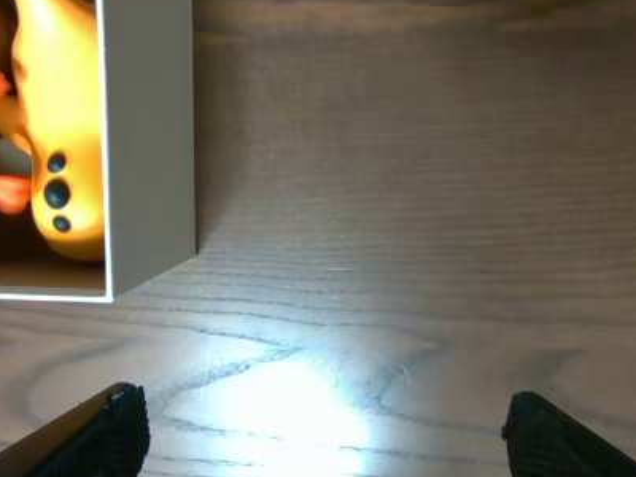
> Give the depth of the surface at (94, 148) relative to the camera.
0.245 metres
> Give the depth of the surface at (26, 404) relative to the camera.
0.342 metres
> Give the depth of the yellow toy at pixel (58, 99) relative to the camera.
0.245 metres
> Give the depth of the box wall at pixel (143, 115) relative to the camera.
0.236 metres
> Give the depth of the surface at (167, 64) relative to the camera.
0.263 metres
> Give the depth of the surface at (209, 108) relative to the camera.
0.302 metres
